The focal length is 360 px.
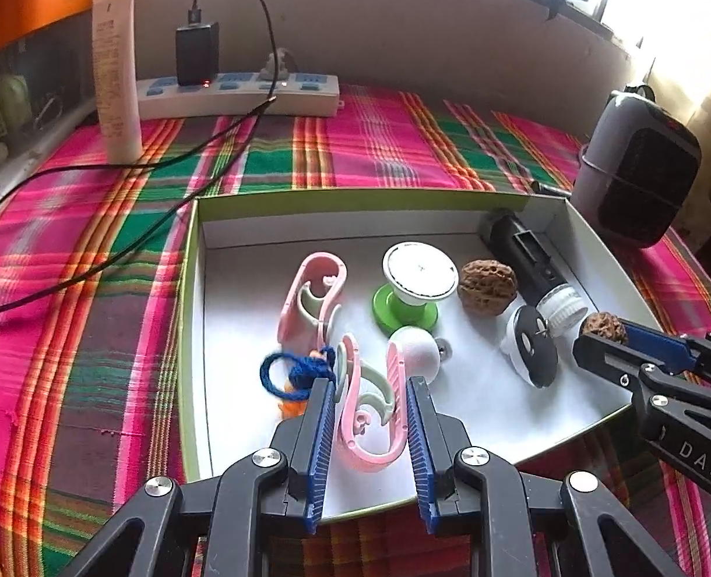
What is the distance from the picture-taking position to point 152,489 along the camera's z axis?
6.1cm

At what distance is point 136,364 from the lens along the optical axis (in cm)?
13.9

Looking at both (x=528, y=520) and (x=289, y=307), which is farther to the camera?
(x=289, y=307)

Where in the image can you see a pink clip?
(372, 414)

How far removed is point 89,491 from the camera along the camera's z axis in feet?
0.318

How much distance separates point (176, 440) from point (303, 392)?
0.188 ft

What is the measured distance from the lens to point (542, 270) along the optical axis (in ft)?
0.618

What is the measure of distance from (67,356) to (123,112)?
0.187m

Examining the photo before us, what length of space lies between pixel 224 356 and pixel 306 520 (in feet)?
0.322

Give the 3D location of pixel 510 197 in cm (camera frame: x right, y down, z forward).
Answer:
(9.9, -5.9, 21.0)

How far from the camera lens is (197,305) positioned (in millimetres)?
147

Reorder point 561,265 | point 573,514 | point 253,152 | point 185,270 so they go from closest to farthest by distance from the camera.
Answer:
point 573,514
point 185,270
point 561,265
point 253,152

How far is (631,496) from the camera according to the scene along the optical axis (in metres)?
0.121

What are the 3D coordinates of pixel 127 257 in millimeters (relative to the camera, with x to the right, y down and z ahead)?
(-131, -19, 177)

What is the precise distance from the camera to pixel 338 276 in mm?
163

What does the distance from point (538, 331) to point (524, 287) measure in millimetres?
50

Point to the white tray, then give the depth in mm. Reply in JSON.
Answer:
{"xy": [206, 321], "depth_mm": 156}

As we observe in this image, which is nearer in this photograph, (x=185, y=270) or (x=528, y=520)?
(x=528, y=520)

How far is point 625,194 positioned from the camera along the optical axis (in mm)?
225
